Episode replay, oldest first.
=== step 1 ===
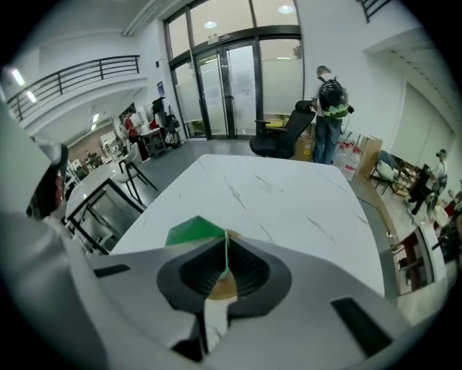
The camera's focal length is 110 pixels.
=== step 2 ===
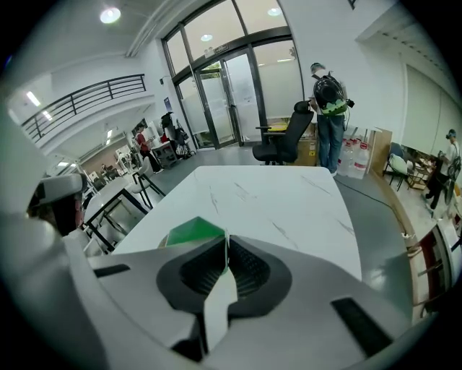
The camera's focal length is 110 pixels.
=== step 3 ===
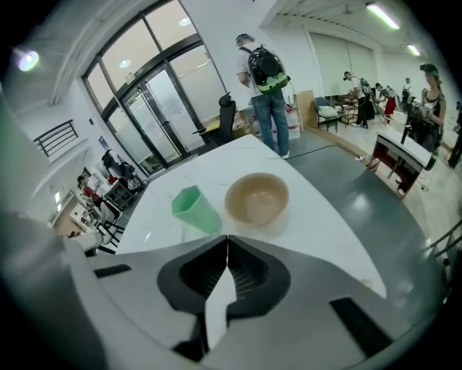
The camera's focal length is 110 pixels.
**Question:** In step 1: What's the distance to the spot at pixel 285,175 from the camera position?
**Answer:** approx. 0.38m

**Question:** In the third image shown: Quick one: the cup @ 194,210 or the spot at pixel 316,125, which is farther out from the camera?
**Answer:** the spot at pixel 316,125

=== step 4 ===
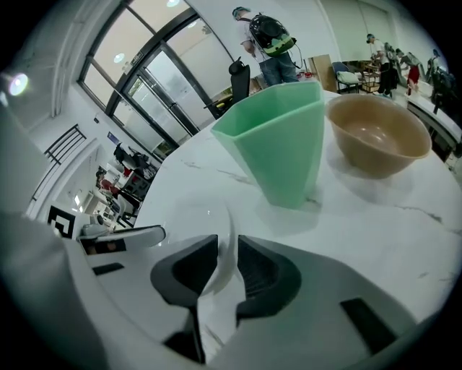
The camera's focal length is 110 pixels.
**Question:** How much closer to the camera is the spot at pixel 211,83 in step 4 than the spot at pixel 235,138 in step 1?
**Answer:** 1.08m

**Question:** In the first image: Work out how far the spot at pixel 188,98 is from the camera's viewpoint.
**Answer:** approx. 2.68m

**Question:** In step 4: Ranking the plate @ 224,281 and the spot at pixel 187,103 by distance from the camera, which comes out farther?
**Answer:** the spot at pixel 187,103

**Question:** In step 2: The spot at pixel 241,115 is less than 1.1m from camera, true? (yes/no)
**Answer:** no

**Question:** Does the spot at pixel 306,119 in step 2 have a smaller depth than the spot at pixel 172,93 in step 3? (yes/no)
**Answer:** yes

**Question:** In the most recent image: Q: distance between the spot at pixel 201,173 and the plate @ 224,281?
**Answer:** approx. 0.20m

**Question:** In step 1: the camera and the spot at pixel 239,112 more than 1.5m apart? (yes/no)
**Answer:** yes

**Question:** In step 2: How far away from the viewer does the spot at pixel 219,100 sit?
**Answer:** approx. 2.51m

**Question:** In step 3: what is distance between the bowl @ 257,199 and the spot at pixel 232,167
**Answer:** approx. 0.18m

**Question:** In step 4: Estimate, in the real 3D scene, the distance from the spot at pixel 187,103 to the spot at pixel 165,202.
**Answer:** approx. 2.88m

